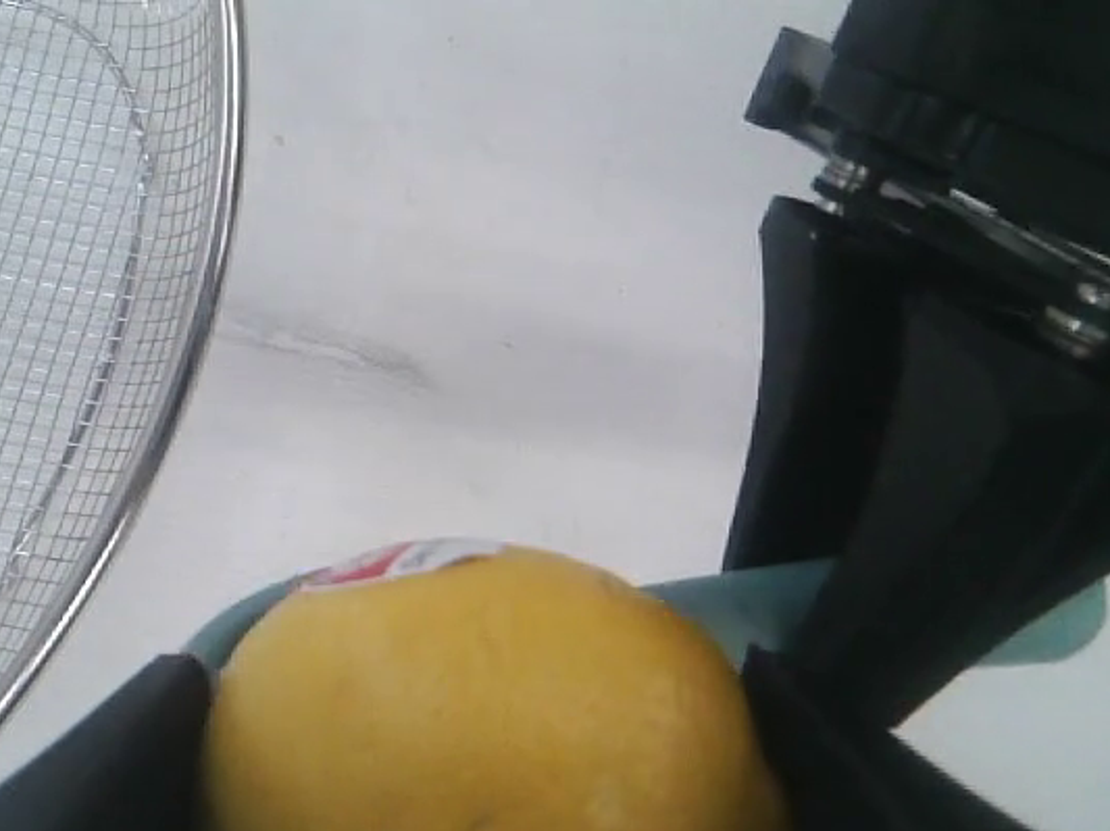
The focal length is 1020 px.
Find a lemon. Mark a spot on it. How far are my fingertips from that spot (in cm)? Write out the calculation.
Where the fingertips would meet: at (475, 726), depth: about 12.0 cm
Lemon: at (496, 782), depth: about 8.4 cm
Forward = object depth - fingertip depth = 8.4 - 12.0 = -3.6 cm
Right of the fingertips: about 0.1 cm
Down from the fingertips: about -0.5 cm
Straight-line distance = sqrt(forward^2 + right^2 + down^2) = sqrt((-3.6)^2 + 0.1^2 + (-0.5)^2) = 3.6 cm
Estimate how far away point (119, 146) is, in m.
0.314
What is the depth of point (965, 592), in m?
0.118
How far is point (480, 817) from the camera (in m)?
0.082
